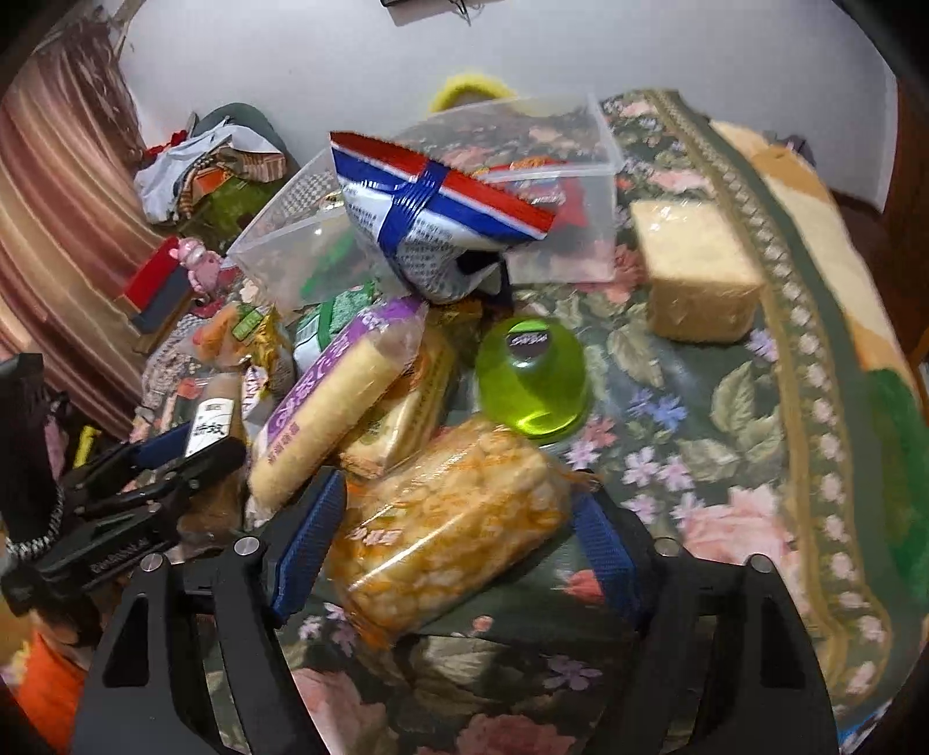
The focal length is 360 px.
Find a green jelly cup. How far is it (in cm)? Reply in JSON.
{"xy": [530, 371], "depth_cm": 12.2}
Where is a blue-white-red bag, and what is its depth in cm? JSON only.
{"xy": [440, 215], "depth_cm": 11.6}
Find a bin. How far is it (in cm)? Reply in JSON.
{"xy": [556, 139], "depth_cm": 23.5}
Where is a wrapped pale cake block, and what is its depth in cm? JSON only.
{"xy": [696, 274], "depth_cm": 11.5}
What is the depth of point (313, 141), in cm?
127.5
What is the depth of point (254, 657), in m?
0.041
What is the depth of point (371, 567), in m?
0.086
